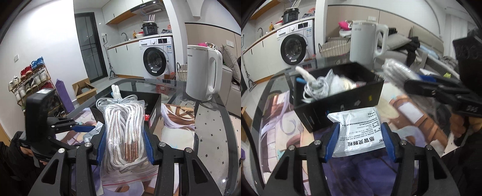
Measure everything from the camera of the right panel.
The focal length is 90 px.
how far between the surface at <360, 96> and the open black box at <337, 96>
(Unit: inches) 1.8 in
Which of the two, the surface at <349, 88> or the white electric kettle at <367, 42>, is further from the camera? the white electric kettle at <367, 42>
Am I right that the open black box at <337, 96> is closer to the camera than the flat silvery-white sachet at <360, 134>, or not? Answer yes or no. no
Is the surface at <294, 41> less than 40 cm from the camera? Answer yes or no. no
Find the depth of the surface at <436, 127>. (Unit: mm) 188 mm
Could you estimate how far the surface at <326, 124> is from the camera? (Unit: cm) 17.2 cm
